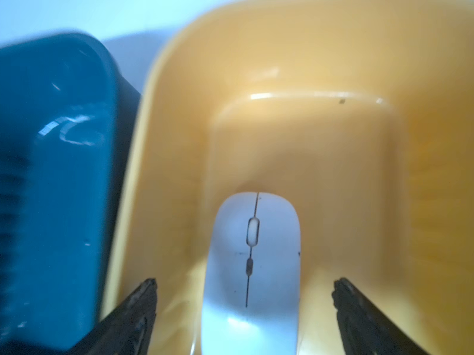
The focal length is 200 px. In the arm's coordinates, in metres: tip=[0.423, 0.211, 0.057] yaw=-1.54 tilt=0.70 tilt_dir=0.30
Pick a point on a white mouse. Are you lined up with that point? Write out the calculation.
White mouse: at (250, 302)
Spot straight below the gripper: (253, 278)
Offset right in the picture ~ -0.001 m
Offset up in the picture ~ -0.011 m
Picture right, in the arm's axes = (cos(yaw), sin(yaw)) = (cos(-1.54), sin(-1.54)) = (0.031, -1.000)
Picture up, in the arm's axes = (-sin(yaw), cos(yaw)) = (1.000, 0.031)
Move = offset right * picture right + offset up * picture up = -0.001 * (0.031, -1.000) + (-0.011) * (1.000, 0.031) = (-0.011, 0.001) m
New position = tip + move = (0.423, 0.211) + (-0.011, 0.001) = (0.412, 0.212) m
Distance to move = sqrt((-0.011)**2 + 0.001**2) = 0.011 m
Lined up (within 0.02 m)? 0.011 < 0.02, so yes
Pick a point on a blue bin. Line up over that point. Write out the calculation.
Blue bin: at (51, 102)
Spot straight below the gripper: (253, 278)
Offset right in the picture ~ -0.175 m
Offset up in the picture ~ 0.120 m
Picture right, in the arm's axes = (cos(yaw), sin(yaw)) = (cos(-1.54), sin(-1.54)) = (0.031, -1.000)
Picture up, in the arm's axes = (-sin(yaw), cos(yaw)) = (1.000, 0.031)
Move = offset right * picture right + offset up * picture up = -0.175 * (0.031, -1.000) + 0.120 * (1.000, 0.031) = (0.115, 0.179) m
New position = tip + move = (0.423, 0.211) + (0.115, 0.179) = (0.538, 0.390) m
Distance to move = sqrt(0.115**2 + 0.179**2) = 0.213 m
Lined up before moving (within 0.02 m)? 0.213 >= 0.02, so no
